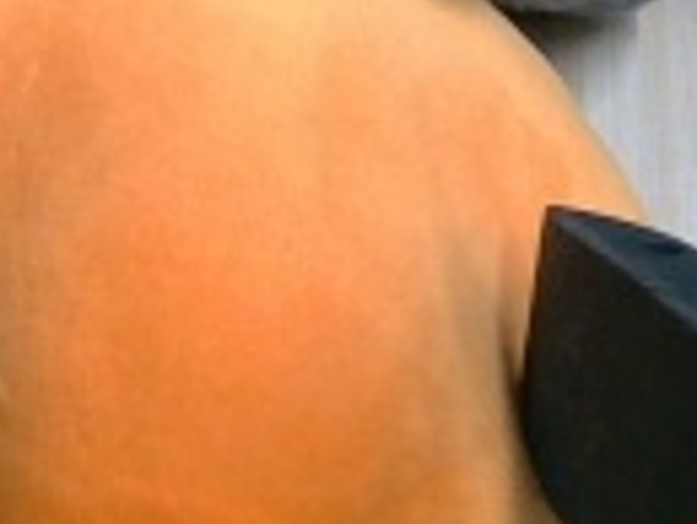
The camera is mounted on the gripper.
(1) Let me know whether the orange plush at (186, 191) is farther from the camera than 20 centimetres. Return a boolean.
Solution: false
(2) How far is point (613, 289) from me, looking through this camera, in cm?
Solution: 9.2 centimetres
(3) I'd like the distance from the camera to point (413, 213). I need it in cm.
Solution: 10.1 centimetres
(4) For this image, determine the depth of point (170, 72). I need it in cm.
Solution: 9.7 centimetres
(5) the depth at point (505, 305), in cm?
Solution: 10.7 centimetres
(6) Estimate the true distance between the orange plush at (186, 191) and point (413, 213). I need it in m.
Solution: 0.020 metres
